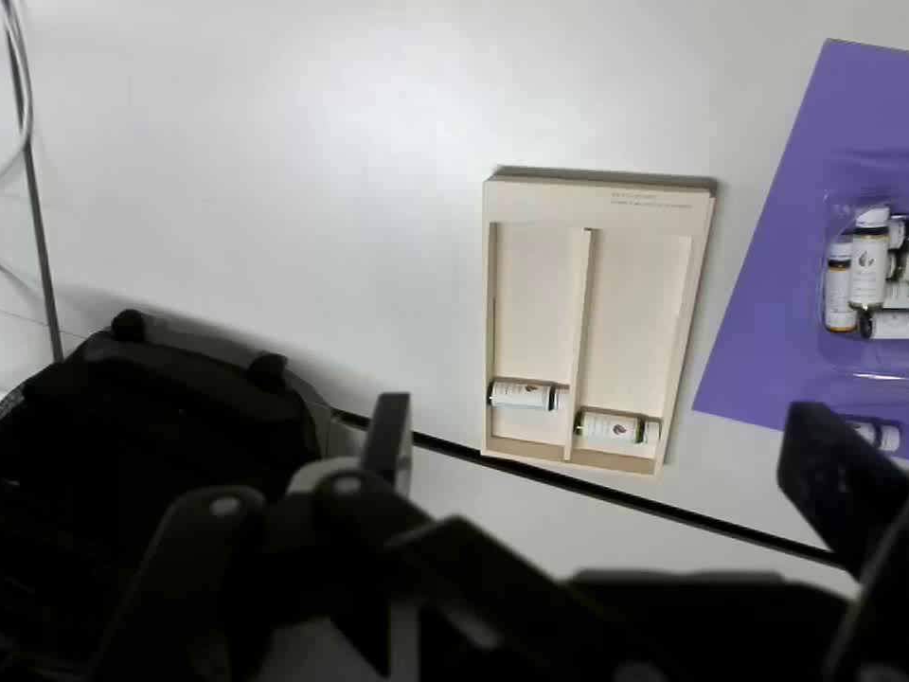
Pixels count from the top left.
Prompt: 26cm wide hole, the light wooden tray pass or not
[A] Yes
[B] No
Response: A

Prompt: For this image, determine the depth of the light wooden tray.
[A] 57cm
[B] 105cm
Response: A

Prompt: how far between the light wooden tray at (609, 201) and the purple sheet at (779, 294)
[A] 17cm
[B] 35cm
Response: A

